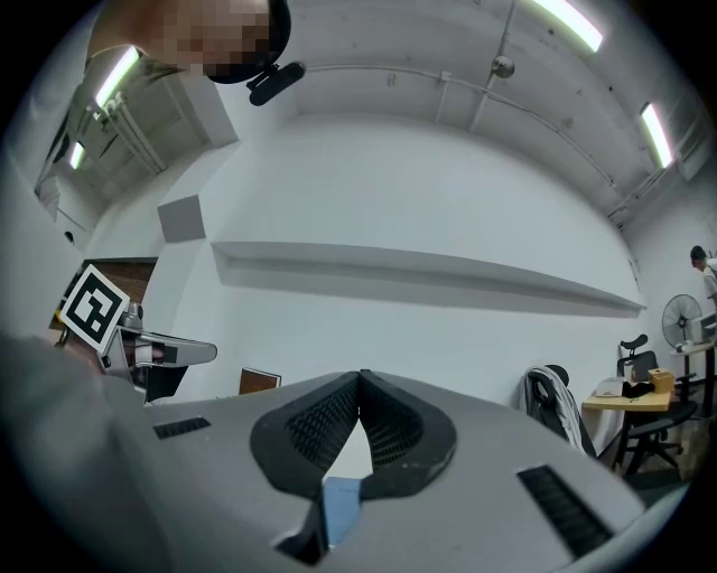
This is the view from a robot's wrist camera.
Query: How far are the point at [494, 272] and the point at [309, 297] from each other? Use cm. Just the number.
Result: 81.3
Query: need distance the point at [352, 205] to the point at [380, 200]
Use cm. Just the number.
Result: 12.2
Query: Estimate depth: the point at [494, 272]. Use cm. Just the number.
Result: 63.0
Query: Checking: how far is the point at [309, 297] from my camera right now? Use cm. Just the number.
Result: 68.7
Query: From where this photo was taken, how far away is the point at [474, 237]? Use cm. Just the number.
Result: 60.6
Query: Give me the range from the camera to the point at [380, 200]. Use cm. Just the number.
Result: 67.0
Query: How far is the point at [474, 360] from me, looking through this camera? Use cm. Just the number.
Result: 58.6
